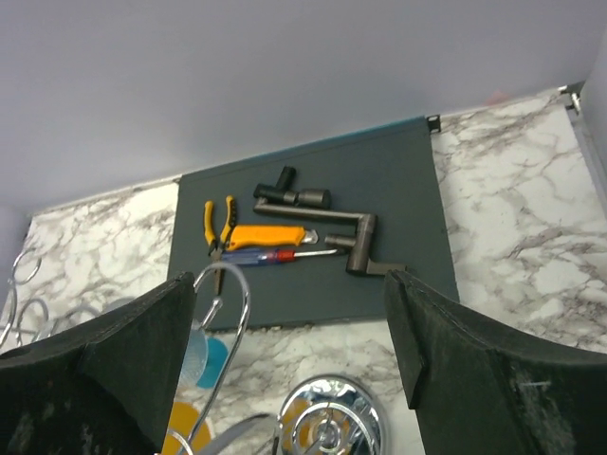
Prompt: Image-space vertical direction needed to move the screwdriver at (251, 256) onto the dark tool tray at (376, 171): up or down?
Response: up

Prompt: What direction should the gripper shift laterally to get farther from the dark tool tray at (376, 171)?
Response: left

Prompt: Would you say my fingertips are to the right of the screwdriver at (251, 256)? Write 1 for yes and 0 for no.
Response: 1

